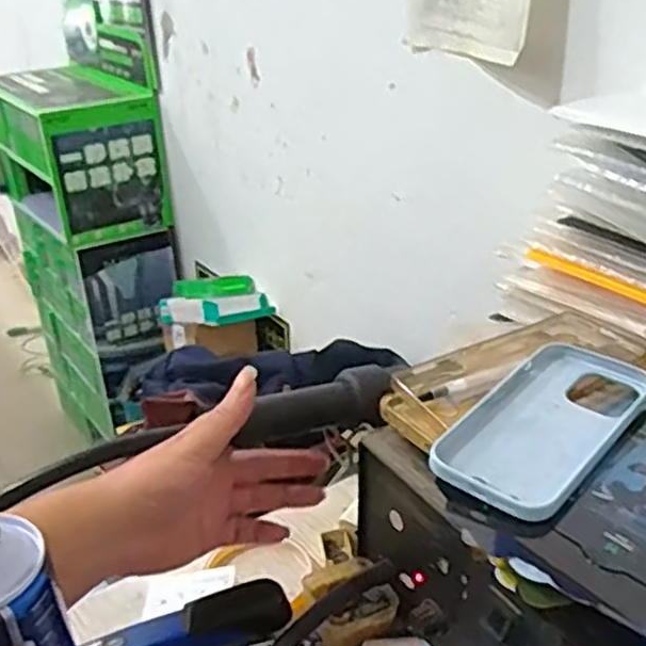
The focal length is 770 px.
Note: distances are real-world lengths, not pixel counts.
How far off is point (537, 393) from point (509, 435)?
1.82 inches

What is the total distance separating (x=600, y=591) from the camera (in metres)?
0.34

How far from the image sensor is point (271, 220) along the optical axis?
1337 millimetres

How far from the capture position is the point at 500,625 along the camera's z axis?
0.41 metres

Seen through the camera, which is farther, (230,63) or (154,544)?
(230,63)

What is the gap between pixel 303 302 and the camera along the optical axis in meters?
1.31

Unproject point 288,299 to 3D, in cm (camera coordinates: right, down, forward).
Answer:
(-6.0, -4.0, 136.1)

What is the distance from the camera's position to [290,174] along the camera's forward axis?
1.26 meters

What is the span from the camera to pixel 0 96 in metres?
1.69

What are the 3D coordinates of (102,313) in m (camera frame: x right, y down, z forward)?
(-0.462, -0.016, 1.636)

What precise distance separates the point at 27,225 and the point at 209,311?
700 millimetres

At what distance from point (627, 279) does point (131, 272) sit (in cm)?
119.9

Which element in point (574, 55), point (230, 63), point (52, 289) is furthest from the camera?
point (52, 289)

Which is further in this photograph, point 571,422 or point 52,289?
point 52,289

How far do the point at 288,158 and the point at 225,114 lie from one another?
0.18 meters

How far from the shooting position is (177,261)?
5.449ft

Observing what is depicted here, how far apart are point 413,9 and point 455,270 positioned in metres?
0.31

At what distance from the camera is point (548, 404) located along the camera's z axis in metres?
0.47

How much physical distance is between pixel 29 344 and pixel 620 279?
224.7 centimetres

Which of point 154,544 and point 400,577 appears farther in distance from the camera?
point 400,577

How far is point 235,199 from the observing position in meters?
1.42

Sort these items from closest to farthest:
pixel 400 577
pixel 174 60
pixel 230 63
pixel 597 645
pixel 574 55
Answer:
pixel 597 645 → pixel 400 577 → pixel 574 55 → pixel 230 63 → pixel 174 60

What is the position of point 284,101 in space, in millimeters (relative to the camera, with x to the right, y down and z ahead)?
(-59, -337, 1229)
